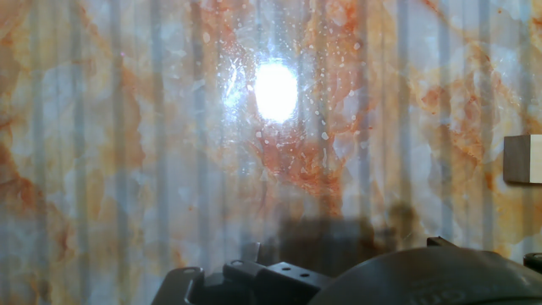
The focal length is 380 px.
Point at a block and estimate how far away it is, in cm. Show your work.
Position in the image: (522, 166)
Edge pixels: (522, 135), (522, 182)
Apparent size = 182 - 135 = 47 px
True size ~ 4.8 cm
Distance = focal length * true size / apparent size = 380 * 4.8 / 47 = 38.8 cm
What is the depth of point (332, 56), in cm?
42.6
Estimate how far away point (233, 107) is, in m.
0.428
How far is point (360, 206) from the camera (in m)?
0.430
